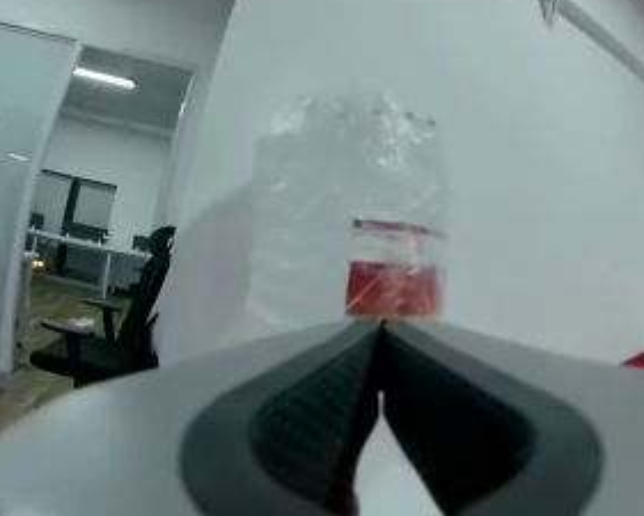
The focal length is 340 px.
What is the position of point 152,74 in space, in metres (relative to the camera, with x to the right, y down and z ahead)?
(-2.037, -1.982, 3.490)

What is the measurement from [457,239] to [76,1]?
119.27 inches

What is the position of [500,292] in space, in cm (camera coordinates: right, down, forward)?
(41.8, 9.8, 78.3)

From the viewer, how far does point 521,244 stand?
31.98 inches

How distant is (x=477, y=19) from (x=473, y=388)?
3.449 ft

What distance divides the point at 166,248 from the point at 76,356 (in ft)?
2.062

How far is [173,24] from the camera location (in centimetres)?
216.3

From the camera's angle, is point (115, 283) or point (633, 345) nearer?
point (633, 345)

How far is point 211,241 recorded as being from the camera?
55.5 centimetres

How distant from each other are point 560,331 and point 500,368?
1.025m

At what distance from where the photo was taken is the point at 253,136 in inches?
22.40

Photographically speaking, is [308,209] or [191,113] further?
[191,113]

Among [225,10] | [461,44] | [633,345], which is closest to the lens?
[461,44]

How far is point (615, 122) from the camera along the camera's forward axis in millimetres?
1046

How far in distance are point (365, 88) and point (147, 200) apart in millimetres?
5064

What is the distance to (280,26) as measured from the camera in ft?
1.878

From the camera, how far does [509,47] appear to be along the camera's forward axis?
2.643ft

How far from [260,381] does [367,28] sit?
0.769 meters

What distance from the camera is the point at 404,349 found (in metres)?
0.102

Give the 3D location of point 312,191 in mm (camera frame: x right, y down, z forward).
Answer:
(-10, -66, 351)

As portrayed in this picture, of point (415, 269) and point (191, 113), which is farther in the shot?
point (191, 113)

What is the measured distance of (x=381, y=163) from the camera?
0.342m

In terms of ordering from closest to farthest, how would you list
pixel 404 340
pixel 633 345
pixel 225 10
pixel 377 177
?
pixel 404 340
pixel 377 177
pixel 633 345
pixel 225 10
